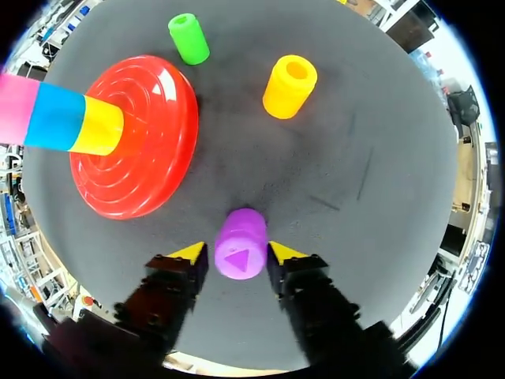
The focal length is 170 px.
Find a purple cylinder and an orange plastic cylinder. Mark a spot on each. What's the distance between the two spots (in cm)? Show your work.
Purple cylinder: pixel (242, 238), depth: about 8.6 cm
Orange plastic cylinder: pixel (293, 78), depth: about 7.9 cm
Gap in the image plane: about 9.4 cm
Depth gap = 8.6 - 7.9 = 0.7 cm
Distance = sqrt(gap in the image plane^2 + depth gap^2) = sqrt(9.4^2 + 0.7^2) = 9.4 cm
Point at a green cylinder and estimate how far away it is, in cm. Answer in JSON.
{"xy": [193, 46], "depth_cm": 10.3}
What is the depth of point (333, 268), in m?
0.140
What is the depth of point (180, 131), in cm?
11.5
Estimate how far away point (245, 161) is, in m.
0.135
